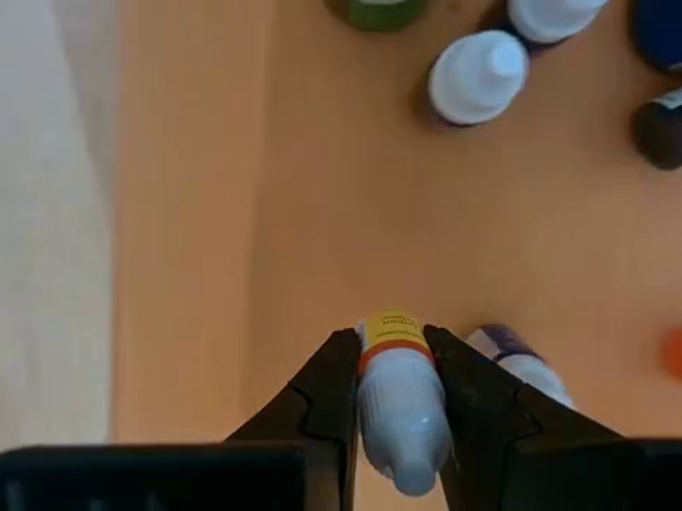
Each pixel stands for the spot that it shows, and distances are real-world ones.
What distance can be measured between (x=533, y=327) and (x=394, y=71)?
0.289 feet

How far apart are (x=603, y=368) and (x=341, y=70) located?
0.403ft

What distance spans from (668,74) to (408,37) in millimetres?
74

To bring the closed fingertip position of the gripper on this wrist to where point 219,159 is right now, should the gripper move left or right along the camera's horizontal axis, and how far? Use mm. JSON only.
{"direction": "left", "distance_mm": 46}

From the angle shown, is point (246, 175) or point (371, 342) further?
point (246, 175)

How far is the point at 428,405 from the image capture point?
74mm

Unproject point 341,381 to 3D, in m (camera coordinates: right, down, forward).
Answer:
(0.000, 0.021, 0.076)

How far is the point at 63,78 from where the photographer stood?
13.2cm

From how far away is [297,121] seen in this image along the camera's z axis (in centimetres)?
13.3

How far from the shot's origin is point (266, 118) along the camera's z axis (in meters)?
0.133

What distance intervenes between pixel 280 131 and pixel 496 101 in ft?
0.204

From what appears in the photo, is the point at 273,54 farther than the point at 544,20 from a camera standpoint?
Yes

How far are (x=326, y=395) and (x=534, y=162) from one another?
0.326 ft

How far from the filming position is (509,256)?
139mm

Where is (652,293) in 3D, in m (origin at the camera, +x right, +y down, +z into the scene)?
(0.096, 0.012, 0.140)

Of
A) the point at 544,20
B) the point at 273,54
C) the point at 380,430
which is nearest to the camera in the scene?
the point at 380,430

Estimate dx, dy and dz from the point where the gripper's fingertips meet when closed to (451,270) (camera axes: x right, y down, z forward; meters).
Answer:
(0.023, -0.016, 0.031)

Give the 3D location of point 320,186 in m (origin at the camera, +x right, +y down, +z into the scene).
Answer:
(-0.006, -0.020, 0.136)

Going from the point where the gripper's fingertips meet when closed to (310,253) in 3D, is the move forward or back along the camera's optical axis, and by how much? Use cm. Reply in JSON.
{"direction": "forward", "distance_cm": 3.1}

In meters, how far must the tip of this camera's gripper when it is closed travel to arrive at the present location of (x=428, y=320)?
0.038

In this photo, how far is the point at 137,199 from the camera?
138 millimetres

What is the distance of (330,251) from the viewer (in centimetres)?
14.0

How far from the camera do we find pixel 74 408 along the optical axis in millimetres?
152

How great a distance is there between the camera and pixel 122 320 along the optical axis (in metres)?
0.146

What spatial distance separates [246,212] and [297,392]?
0.078 metres

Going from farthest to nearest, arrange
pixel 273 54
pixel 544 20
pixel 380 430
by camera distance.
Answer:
pixel 273 54 → pixel 544 20 → pixel 380 430

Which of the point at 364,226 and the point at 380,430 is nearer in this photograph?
the point at 380,430
